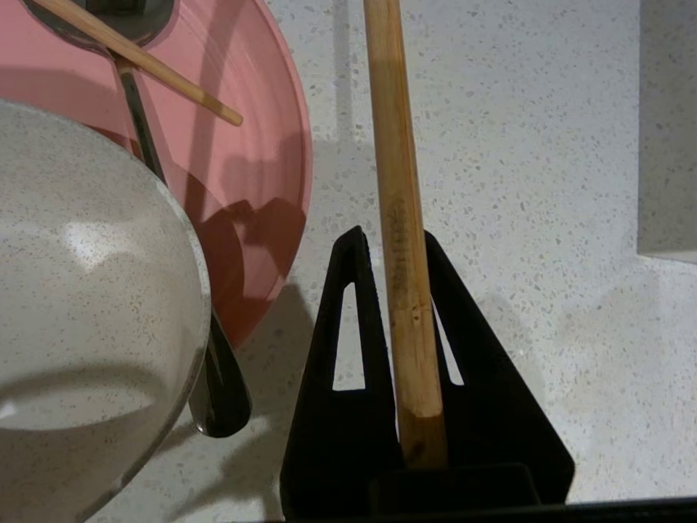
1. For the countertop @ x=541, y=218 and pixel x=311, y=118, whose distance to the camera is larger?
the countertop @ x=541, y=218
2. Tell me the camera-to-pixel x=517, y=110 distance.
270 mm
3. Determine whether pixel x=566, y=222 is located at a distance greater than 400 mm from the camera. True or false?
false
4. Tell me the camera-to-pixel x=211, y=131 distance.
184 mm
